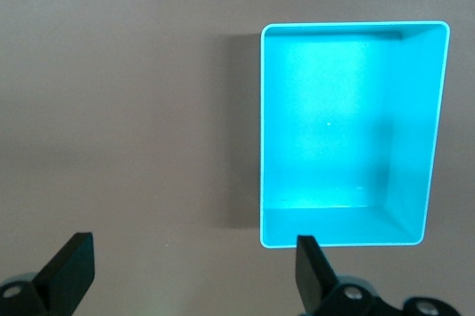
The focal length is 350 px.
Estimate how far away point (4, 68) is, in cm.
55.0
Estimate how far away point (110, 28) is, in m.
0.536
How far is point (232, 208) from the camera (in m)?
0.601
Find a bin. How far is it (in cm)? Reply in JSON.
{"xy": [352, 135], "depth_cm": 57.0}
